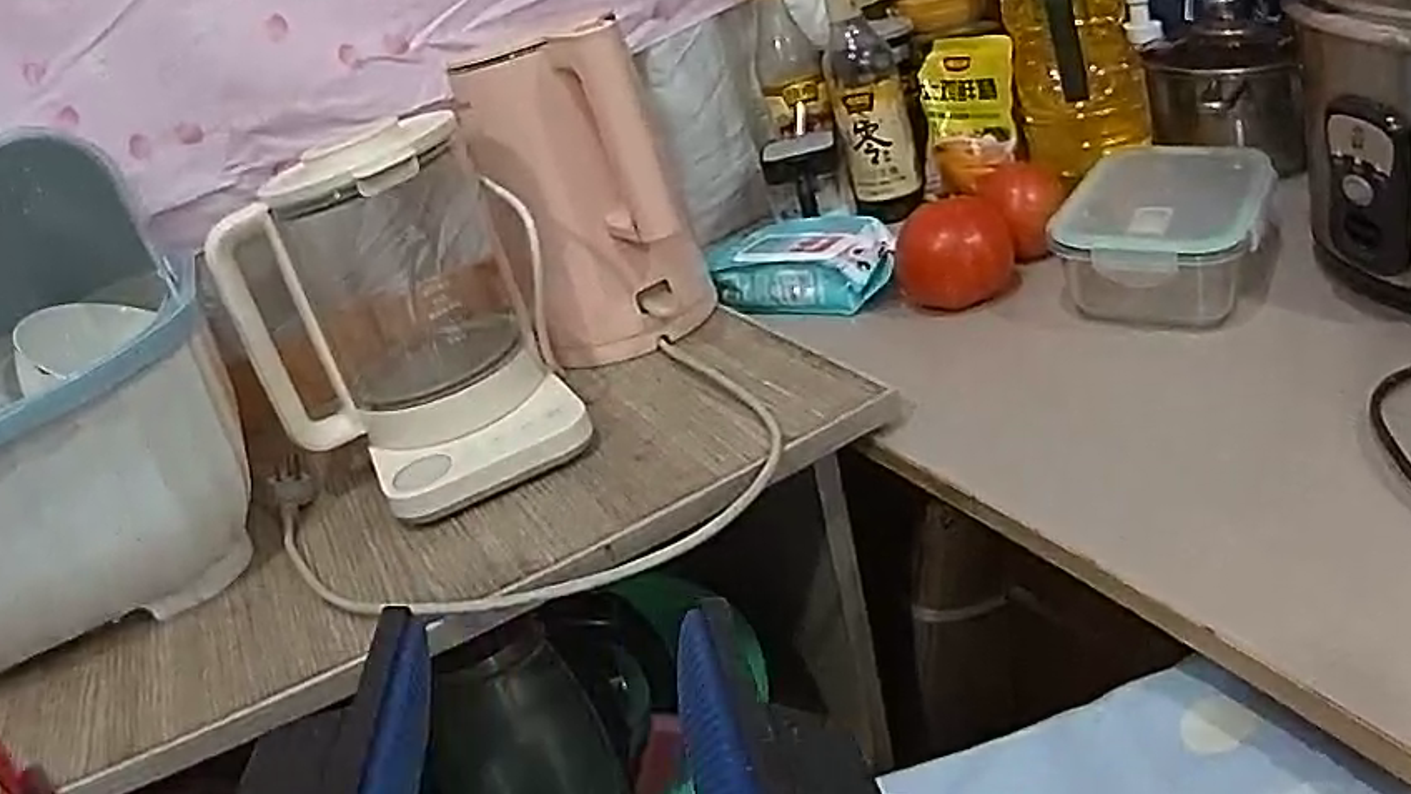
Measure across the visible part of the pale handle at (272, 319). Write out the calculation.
Physical size ≈ 17.2 cm
Endpoints: (227, 216), (330, 450)
Size in the image = sqrt((330 - 227)^2 + (450 - 216)^2) = 256 px
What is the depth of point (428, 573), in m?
0.588
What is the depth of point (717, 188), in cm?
96.5
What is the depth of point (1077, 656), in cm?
67.1
